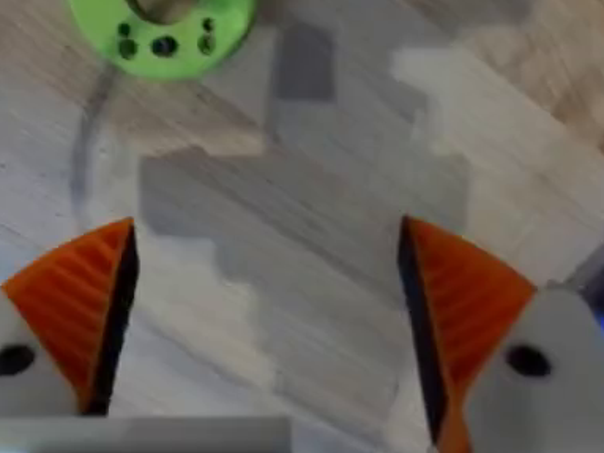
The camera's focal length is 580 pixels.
depth to pixel 190,106 (inches) = 11.7
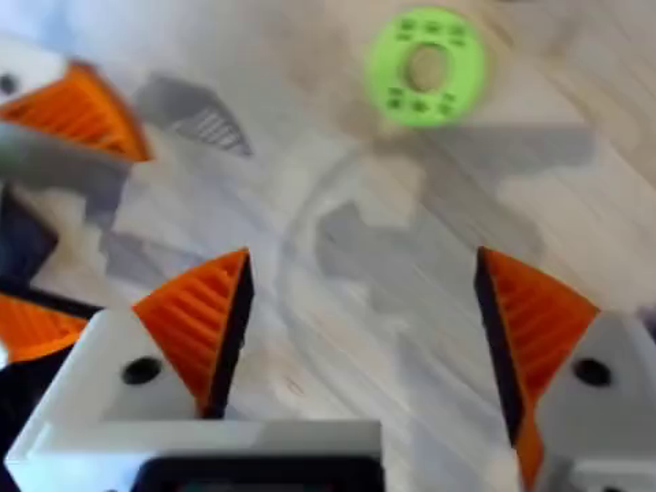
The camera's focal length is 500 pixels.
depth to pixel 440,261 (inches) = 16.7
